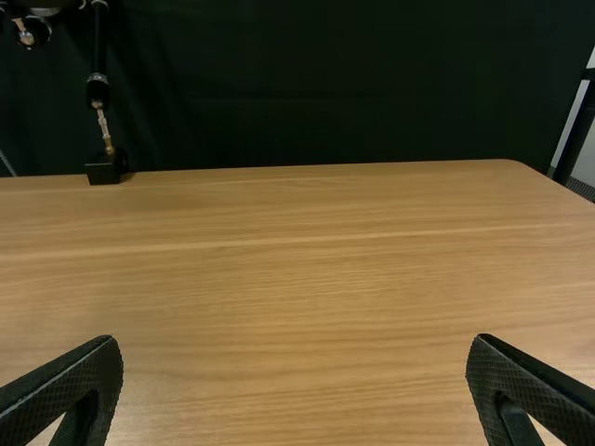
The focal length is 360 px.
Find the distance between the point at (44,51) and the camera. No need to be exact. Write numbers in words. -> Twenty-three inches.
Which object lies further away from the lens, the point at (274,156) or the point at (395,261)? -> The point at (274,156).
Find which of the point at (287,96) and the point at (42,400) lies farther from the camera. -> The point at (287,96).
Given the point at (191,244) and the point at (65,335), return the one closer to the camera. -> The point at (65,335).
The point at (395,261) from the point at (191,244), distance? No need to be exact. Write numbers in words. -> Nine inches.
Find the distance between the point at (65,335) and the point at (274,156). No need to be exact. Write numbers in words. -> Twenty inches.
